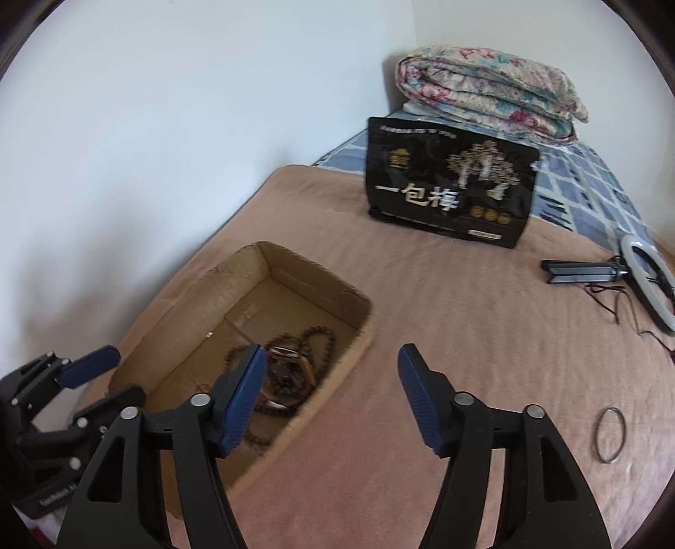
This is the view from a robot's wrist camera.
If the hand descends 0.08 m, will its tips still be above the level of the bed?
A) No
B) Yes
B
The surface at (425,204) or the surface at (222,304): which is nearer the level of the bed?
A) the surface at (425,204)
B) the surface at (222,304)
B
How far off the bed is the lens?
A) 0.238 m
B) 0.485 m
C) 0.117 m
A
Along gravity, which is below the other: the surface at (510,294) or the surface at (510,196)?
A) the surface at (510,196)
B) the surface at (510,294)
B
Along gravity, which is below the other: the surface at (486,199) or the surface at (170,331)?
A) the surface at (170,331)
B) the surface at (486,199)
A
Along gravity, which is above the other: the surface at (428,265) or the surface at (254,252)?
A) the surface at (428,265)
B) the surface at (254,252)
B
